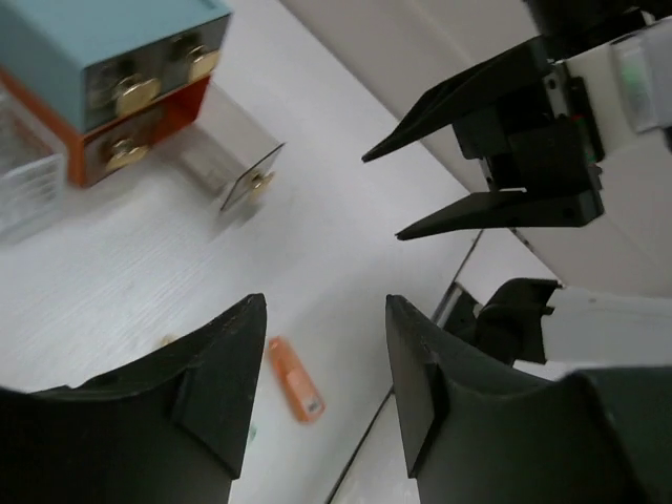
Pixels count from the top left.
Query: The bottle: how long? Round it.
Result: 9 cm
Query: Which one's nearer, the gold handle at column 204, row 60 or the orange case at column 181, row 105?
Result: the gold handle
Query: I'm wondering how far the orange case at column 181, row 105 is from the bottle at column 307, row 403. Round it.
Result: 33 cm
